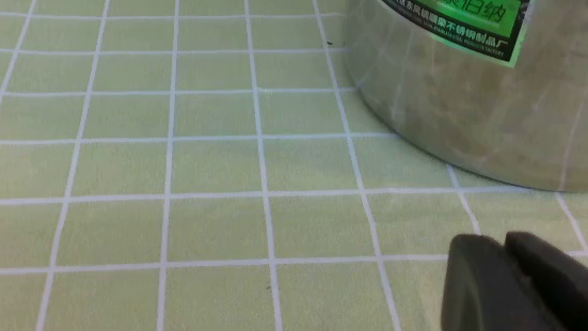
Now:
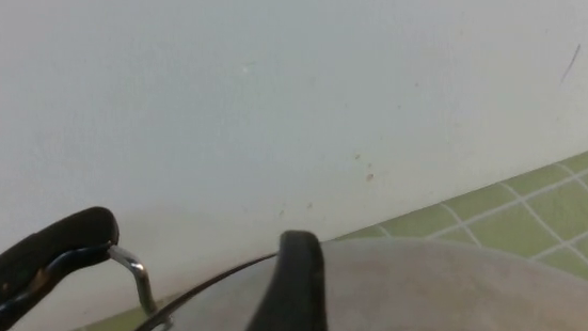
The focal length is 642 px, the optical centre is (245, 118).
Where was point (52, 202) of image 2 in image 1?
out of view
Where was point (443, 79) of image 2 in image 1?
out of view
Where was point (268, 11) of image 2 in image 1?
out of view
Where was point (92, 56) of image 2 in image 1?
out of view
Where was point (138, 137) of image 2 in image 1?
out of view
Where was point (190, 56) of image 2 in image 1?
out of view
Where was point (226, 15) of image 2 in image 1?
out of view
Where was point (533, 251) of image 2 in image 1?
out of view
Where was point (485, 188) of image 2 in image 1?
out of view
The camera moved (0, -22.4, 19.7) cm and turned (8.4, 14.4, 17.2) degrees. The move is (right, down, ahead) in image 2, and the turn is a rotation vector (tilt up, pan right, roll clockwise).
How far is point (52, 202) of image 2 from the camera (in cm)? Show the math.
Match in image 1: out of view, so can't triangulate
Depth by eye ~ 33.7 cm
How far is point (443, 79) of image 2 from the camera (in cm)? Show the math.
Match in image 1: out of view, so can't triangulate
Depth by eye ~ 39.1 cm
